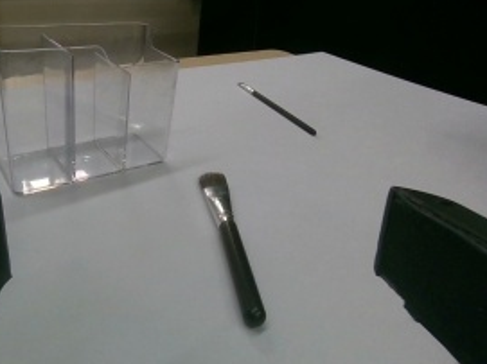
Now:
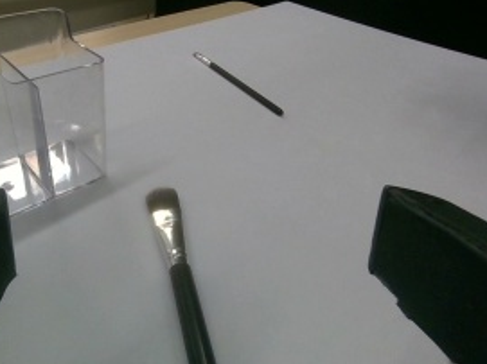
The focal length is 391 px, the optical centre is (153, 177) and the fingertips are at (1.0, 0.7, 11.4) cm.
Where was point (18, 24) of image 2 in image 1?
[114, 31]
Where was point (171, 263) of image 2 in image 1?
[220, 221]
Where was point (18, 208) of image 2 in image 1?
[95, 175]
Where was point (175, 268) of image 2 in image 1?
[223, 224]
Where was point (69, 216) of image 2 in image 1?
[135, 184]
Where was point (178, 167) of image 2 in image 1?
[226, 161]
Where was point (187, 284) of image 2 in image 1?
[234, 236]
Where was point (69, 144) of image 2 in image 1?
[133, 136]
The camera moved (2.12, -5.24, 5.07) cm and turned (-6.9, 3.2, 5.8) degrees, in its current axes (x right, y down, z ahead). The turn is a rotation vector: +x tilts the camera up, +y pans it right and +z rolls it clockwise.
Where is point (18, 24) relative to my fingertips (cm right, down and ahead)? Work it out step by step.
Match in image 1: (114, 31)
Lens distortion: small
Without the rotation = (114, 31) rotated by (6.9, -3.2, -5.8) degrees = (71, -21)
Disparity in x = 71 - 18 = 53 px
Pixels from centre = 71 - 153 = -82 px
Depth = (focal length * move right - pixels from centre * move ahead) / disparity = (391 * 2.12 - (-82) * 5.07) / 53 = (828.92 - (-415.74)) / 53 = 1244.66 / 53 = 23.5 cm
Right of the camera = (x - centre x) * depth / focal length = (18 - 153) * 23.5 / 391 = -8.1 cm
Down from the camera = (y - centre y) * depth / focal length = (24 - 177) * 23.5 / 391 = -9.2 cm
Offset = (right, down, depth) - fingertips = (-8.1, -9.2, 23.5) - (1.0, 0.7, 11.4) = (-9.1, -9.9, 12.1) cm
Between the fingers? no
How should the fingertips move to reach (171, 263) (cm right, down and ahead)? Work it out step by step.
Match in image 1: (220, 221)
Lens distortion: small
Without the rotation = (220, 221) rotated by (6.9, -3.2, -5.8) degrees = (199, 168)
Disparity in y = 168 - 263 = -95 px
Pixels from centre = 168 - 177 = -9 px
Depth = (focal length * move down - pixels from centre * move ahead) / disparity = (391 * (-5.24) - (-9) * 5.07) / (-95) = (-2048.84 - (-45.63)) / (-95) = -2003.21 / (-95) = 21.1 cm
Right of the camera = (x - centre x) * depth / focal length = (171 - 153) * 21.1 / 391 = 1.0 cm
Down from the camera = (y - centre y) * depth / focal length = (263 - 177) * 21.1 / 391 = 4.6 cm
Offset = (right, down, depth) - fingertips = (1.0, 4.6, 21.1) - (1.0, 0.7, 11.4) = (0.0, 3.9, 9.7) cm
Between the fingers? no
